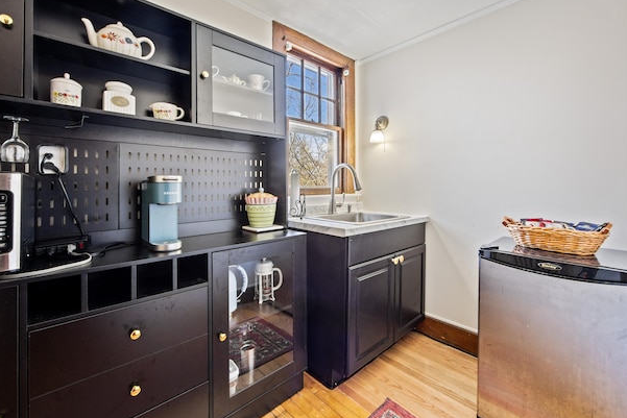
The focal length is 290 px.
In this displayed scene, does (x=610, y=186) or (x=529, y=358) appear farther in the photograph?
(x=610, y=186)

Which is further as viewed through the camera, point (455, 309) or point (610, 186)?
point (455, 309)

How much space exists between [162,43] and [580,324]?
7.63 ft

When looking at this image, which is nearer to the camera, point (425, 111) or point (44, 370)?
point (44, 370)

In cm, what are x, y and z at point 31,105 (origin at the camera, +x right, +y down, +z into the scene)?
(-102, -37, 104)

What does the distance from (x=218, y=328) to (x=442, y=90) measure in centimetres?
221

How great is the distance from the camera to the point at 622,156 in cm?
152

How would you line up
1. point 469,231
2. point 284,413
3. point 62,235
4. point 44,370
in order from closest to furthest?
1. point 44,370
2. point 62,235
3. point 284,413
4. point 469,231

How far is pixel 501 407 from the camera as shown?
138 cm

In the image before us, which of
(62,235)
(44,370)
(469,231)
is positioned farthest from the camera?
(469,231)

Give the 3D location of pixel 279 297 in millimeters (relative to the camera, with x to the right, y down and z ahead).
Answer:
(-190, 490, 1600)

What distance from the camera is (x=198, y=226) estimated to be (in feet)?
5.37

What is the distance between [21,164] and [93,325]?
76 centimetres

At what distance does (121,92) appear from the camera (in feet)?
4.18

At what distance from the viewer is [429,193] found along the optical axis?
7.55 feet

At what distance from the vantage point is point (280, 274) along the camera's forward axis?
1.59 meters

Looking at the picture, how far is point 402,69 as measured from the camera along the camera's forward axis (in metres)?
2.45

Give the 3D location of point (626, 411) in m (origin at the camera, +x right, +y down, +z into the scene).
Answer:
(1.18, 0.76, 1.09)

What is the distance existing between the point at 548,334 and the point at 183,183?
6.21 feet

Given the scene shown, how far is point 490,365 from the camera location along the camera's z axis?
4.62ft

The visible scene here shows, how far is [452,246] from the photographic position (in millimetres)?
2178

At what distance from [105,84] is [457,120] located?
2.16m

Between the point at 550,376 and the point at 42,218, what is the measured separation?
2.25 meters
